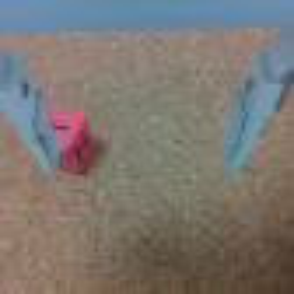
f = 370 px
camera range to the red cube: 0.27 metres
